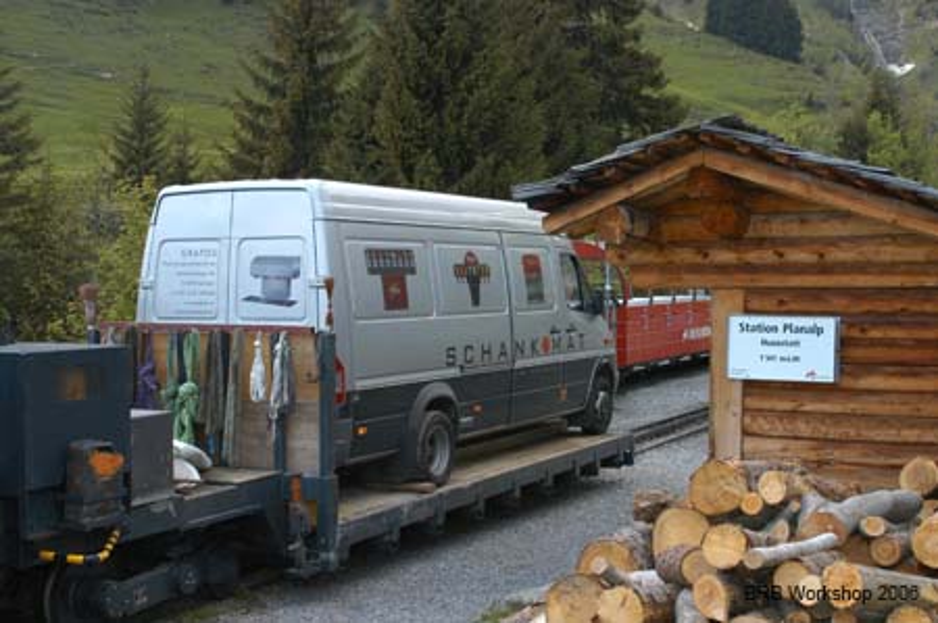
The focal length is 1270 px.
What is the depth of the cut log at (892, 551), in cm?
658.6
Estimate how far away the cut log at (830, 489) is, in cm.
776.2
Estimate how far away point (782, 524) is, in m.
6.842
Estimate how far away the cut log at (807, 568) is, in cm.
602.3
